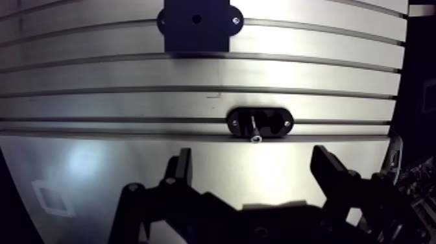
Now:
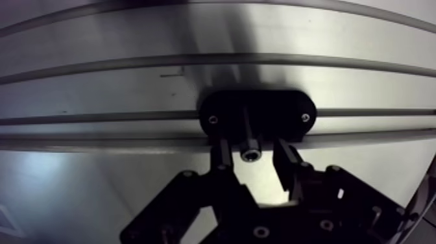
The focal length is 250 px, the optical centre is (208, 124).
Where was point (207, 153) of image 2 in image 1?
[231, 143]
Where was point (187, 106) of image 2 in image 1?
[220, 115]
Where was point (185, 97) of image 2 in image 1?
[219, 110]
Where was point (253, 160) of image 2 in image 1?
[257, 142]
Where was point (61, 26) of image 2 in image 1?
[148, 62]
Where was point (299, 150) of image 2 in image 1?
[284, 143]
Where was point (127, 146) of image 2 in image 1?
[182, 138]
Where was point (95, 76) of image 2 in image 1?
[167, 94]
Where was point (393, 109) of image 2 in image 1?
[348, 120]
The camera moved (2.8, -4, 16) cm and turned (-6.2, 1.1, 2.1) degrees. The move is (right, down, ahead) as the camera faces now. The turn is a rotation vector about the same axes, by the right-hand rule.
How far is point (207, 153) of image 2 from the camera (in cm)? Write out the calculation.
Same point in image 1: (231, 143)
Lens distortion: small
Corrected for the turn = (231, 143) rotated by (6.2, -1.1, -2.1) degrees = (226, 115)
Disparity in y = 115 - 153 = -38 px
Pixels from centre = 115 - 124 = -9 px
Depth = (focal length × move down - pixels from centre × move ahead) / disparity = (250 × (-4) - (-9) × 16) / (-38) = (-1000 - (-144)) / (-38) = -856 / (-38) = 22.5 cm
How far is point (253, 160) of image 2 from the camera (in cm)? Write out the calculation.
Same point in image 1: (257, 142)
Lens distortion: small
Corrected for the turn = (257, 142) rotated by (6.2, -1.1, -2.1) degrees = (252, 113)
Disparity in y = 113 - 160 = -47 px
Pixels from centre = 113 - 124 = -11 px
Depth = (focal length × move down - pixels from centre × move ahead) / disparity = (250 × (-4) - (-11) × 16) / (-47) = (-1000 - (-176)) / (-47) = -824 / (-47) = 17.5 cm
